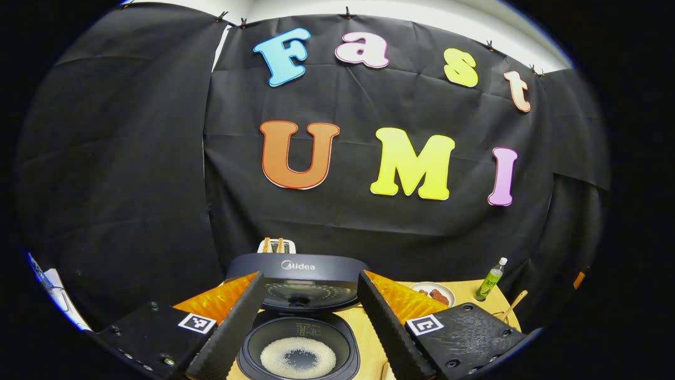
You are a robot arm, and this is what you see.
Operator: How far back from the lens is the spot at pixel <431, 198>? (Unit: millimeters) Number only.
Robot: 757
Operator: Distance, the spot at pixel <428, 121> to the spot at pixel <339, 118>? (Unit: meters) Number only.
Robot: 0.359
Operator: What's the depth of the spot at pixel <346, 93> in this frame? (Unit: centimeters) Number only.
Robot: 71.2
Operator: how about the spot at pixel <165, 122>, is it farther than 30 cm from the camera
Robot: yes
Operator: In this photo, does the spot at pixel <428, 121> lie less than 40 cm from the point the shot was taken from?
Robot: no
